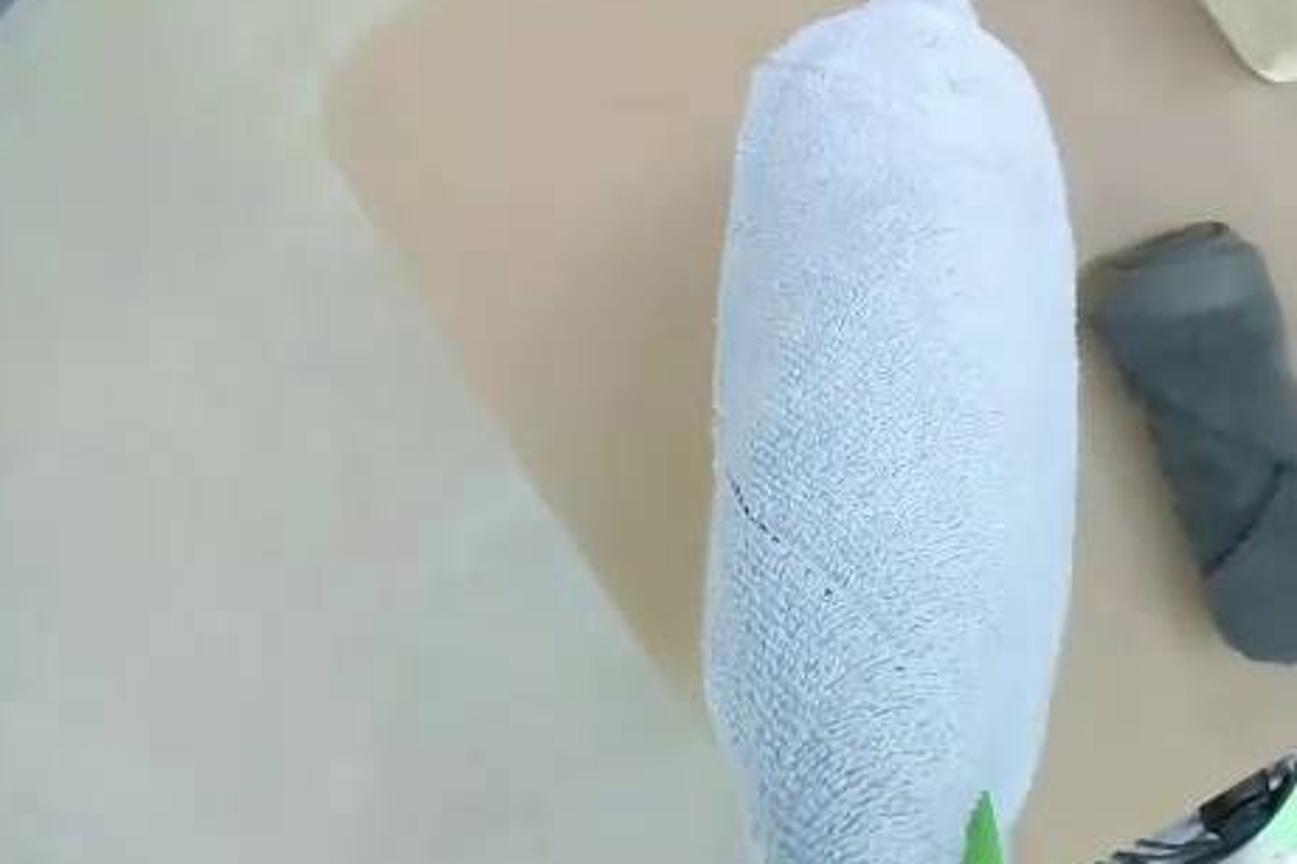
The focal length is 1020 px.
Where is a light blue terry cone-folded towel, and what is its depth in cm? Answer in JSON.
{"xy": [896, 305], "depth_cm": 15.4}
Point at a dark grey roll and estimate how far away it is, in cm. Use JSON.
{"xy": [1188, 319], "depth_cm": 39.4}
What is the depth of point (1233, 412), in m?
0.400
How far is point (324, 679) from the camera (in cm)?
150.1
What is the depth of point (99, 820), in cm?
164.9
